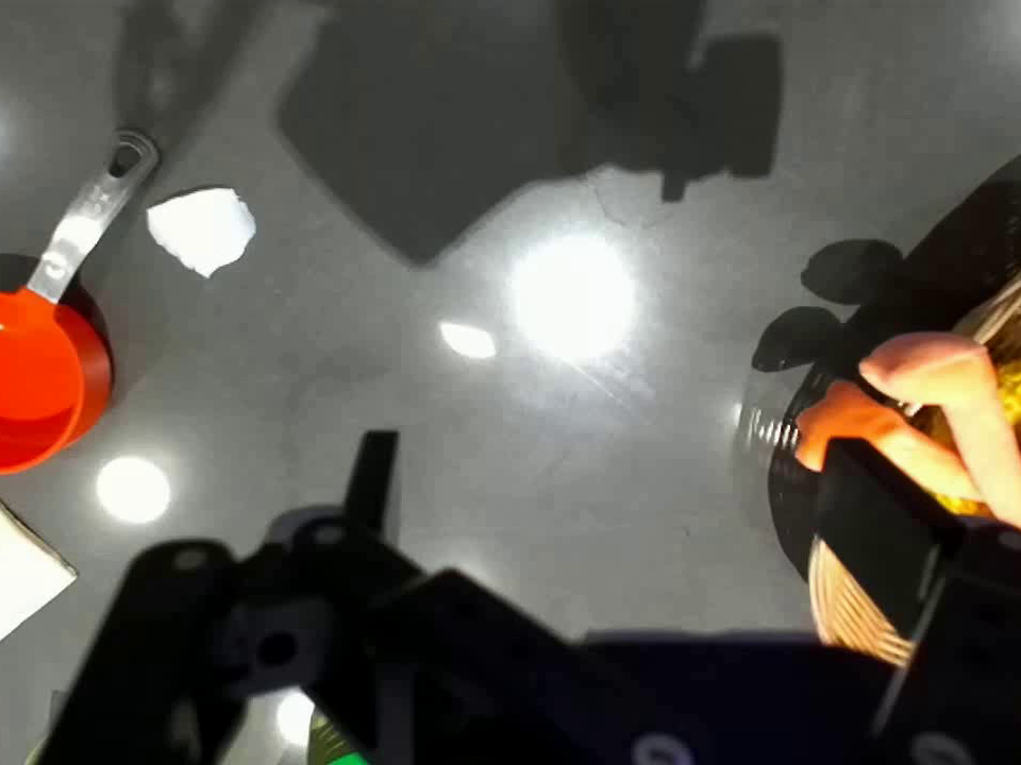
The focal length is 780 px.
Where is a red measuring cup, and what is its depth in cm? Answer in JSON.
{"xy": [1, 383], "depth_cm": 36.0}
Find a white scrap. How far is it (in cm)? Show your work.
Pixel: (203, 228)
Opposite edges: (184, 193), (226, 266)
Span in pixels = √((226 − 184)² + (266 − 193)²) = 84 px
Real span ≈ 3.4 cm
Distance = focal length × real span / span in pixels = 780 × 3.4 / 84 = 31.6 cm
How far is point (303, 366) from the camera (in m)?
0.35
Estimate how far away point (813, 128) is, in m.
0.30
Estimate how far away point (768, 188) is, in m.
0.31
